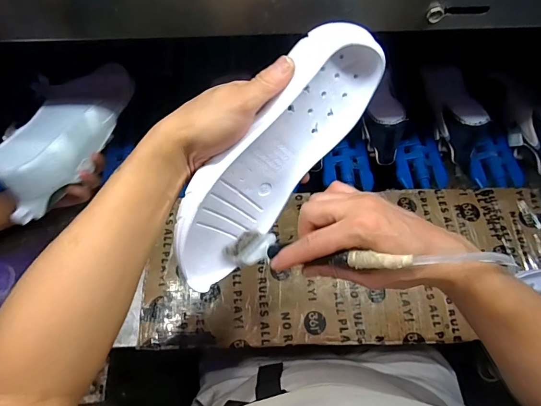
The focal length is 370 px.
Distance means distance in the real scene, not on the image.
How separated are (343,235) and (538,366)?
195 mm

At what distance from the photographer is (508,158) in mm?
731

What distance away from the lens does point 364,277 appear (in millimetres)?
316

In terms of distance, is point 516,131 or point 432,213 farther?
point 516,131

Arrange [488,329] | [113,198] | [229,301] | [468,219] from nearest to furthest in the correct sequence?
[113,198] < [488,329] < [229,301] < [468,219]

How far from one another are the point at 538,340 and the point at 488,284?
0.055 m

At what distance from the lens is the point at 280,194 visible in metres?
0.375

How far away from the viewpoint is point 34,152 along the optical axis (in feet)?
1.580

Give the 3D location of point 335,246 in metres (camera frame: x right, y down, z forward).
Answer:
(0.052, 0.035, 0.302)

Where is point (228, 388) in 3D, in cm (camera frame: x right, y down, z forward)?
(-6.5, 28.4, 56.6)

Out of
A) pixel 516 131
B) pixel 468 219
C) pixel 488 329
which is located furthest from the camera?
pixel 516 131

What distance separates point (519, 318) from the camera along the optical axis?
303mm

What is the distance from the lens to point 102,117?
1.834 feet

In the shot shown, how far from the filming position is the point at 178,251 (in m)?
0.341

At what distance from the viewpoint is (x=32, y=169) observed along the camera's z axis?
47.0 centimetres

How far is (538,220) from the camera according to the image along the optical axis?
2.069 ft

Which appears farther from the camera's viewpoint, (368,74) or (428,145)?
(428,145)

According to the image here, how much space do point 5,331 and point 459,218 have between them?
63.5 centimetres

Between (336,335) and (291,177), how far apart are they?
0.979ft

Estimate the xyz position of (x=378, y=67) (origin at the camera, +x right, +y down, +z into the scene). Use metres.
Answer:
(0.098, -0.123, 0.340)

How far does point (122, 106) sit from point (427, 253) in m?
0.506

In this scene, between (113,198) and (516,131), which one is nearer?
(113,198)

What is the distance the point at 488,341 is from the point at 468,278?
88 millimetres
